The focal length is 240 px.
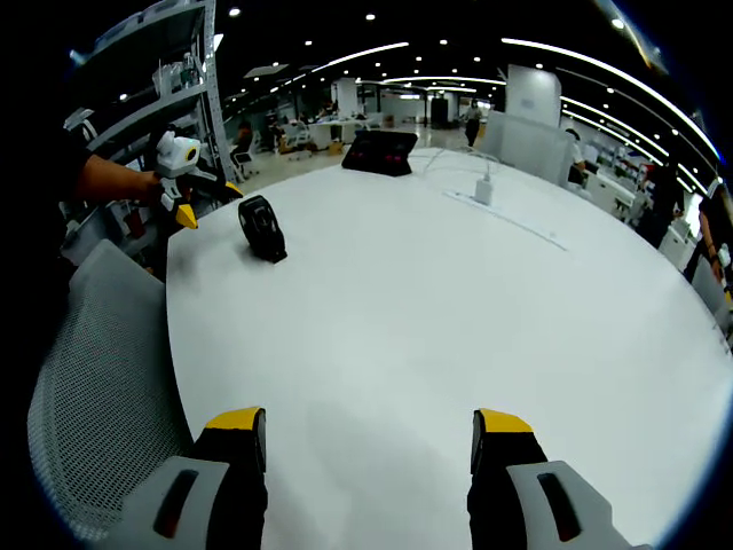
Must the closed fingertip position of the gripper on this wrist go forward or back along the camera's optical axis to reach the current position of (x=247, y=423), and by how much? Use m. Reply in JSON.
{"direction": "back", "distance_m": 0.045}

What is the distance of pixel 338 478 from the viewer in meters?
0.132

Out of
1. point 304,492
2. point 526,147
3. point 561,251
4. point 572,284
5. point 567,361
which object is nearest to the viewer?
point 304,492

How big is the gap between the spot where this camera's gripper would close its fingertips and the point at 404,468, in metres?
0.066

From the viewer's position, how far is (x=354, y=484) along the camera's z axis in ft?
0.422

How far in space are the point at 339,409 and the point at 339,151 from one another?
4.591 meters

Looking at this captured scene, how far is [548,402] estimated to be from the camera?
0.151m

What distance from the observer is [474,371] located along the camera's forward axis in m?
0.185

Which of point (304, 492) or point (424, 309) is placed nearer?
point (304, 492)

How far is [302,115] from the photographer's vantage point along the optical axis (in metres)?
4.455

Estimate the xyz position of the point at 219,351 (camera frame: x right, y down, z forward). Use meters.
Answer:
(-0.158, 0.064, 0.217)

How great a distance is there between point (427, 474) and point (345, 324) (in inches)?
6.04

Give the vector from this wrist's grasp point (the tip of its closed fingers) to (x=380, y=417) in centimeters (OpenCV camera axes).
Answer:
(0.5, 3.3, 4.0)

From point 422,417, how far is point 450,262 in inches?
7.55

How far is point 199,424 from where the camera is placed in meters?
0.156

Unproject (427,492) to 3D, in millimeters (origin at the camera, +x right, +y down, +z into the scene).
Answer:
(40, 137, 120)

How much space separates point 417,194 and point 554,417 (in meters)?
0.432

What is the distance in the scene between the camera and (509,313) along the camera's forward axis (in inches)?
8.90

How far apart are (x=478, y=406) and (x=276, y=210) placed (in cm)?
46.5

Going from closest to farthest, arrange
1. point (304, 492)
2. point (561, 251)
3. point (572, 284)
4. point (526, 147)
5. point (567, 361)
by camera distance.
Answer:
point (304, 492), point (567, 361), point (572, 284), point (561, 251), point (526, 147)

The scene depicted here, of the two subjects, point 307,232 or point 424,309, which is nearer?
point 424,309

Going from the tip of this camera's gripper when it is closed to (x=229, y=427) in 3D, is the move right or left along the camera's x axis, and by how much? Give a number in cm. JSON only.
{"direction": "left", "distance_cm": 6.1}

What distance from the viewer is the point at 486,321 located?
8.72 inches

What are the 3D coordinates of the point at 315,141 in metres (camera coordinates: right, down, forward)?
(-1.037, -2.909, 4.001)

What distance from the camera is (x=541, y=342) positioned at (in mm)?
196

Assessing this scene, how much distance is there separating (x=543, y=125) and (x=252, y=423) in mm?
1271

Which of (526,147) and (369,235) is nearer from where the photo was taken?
(369,235)
